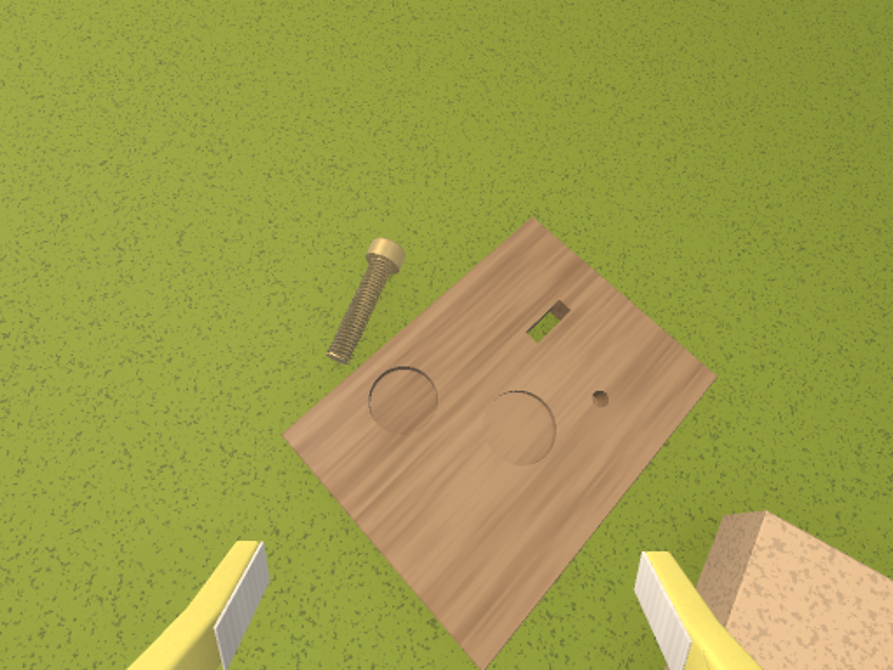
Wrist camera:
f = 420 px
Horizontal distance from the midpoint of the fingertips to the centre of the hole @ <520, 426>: 5.0 centimetres
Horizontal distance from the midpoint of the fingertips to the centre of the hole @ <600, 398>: 7.9 centimetres
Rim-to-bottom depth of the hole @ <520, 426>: 0.3 centimetres
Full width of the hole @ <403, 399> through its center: 2.6 centimetres
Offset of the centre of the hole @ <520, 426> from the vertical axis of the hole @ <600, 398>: 3.4 centimetres
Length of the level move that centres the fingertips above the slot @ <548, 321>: 9.3 centimetres
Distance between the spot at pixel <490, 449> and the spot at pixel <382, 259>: 8.7 centimetres
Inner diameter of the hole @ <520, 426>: 2.7 centimetres
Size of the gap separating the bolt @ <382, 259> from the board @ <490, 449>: 0.5 centimetres
